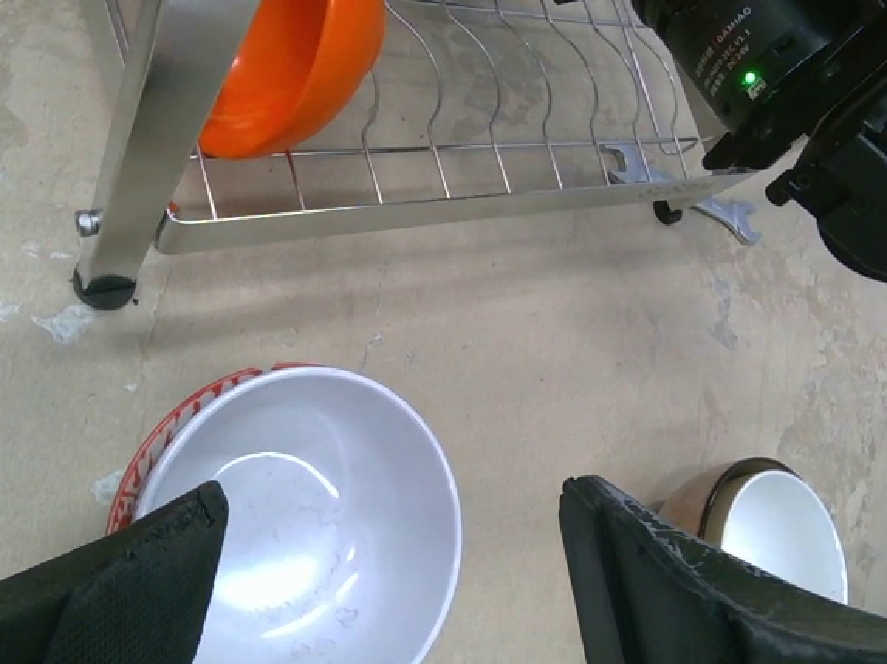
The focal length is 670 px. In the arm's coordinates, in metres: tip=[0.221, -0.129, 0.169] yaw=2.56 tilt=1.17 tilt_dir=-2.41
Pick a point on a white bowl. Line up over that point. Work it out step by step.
White bowl: at (318, 449)
Where the gripper would land: (260, 516)
Gap right in the picture ≈ 0.017 m
Gap up in the picture ≈ 0.025 m
Picture right, in the arm's axes = (cos(yaw), sin(yaw)) = (cos(2.56), sin(2.56)) = (-0.836, 0.549)
Picture up, in the arm's axes = (-sin(yaw), cos(yaw)) = (-0.549, -0.836)
Move = gap right * picture right + gap up * picture up = 0.017 * (-0.836, 0.549) + 0.025 * (-0.549, -0.836) = (-0.028, -0.012) m
New position = tip + move = (0.221, -0.129) + (-0.028, -0.012) = (0.193, -0.141) m
Length of the move = sqrt((-0.028)^2 + (-0.012)^2) = 0.030 m
Lined up before the move (within 0.02 m)? 0.030 >= 0.02, so no
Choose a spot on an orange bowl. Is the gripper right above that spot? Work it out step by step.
Orange bowl: at (308, 50)
Where the gripper would land: (260, 516)
Gap right in the picture ≈ -0.013 m, ignoring height (the point only appears right of the landing spot because of the viewpoint)
Gap up in the picture ≈ 0.151 m
Picture right, in the arm's axes = (cos(yaw), sin(yaw)) = (cos(2.56), sin(2.56)) = (-0.836, 0.549)
Picture up, in the arm's axes = (-sin(yaw), cos(yaw)) = (-0.549, -0.836)
Move = gap right * picture right + gap up * picture up = -0.013 * (-0.836, 0.549) + 0.151 * (-0.549, -0.836) = (-0.072, -0.133) m
New position = tip + move = (0.221, -0.129) + (-0.072, -0.133) = (0.149, -0.262) m
Length of the move = sqrt((-0.072)^2 + (-0.133)^2) = 0.151 m
Lined up (within 0.02 m)? 0.151 >= 0.02, so no
